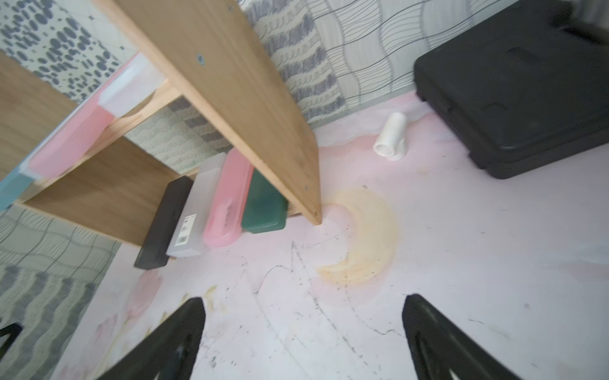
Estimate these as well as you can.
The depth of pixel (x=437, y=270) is 25.9 centimetres.
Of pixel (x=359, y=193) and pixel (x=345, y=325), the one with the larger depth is pixel (x=359, y=193).
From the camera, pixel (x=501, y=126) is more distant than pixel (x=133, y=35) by 9.4 centimetres.
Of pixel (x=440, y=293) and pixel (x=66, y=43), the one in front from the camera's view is pixel (x=440, y=293).
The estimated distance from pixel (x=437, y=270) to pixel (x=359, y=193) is 15.1 centimetres.
